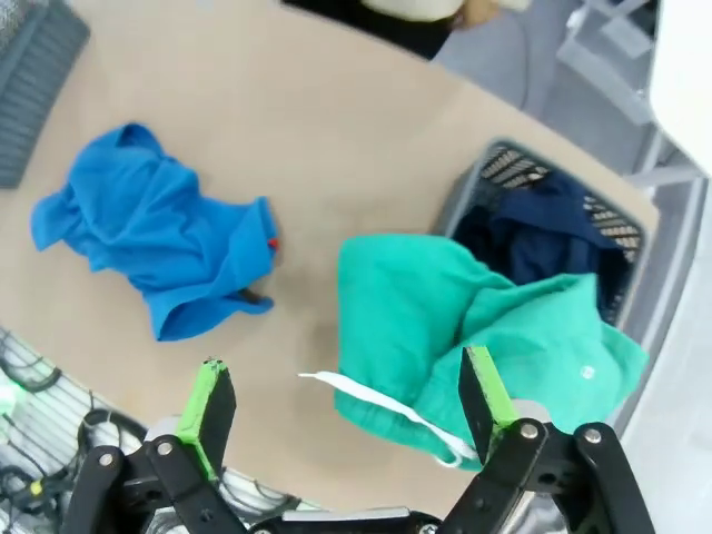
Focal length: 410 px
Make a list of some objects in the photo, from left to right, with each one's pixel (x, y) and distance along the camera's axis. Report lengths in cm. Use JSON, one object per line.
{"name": "blue cloth", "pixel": [125, 205], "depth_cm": 40.3}
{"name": "green cloth", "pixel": [408, 306], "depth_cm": 34.3}
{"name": "gray plastic basket", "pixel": [505, 166], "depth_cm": 41.1}
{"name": "navy blue cloth", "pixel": [544, 230], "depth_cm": 34.9}

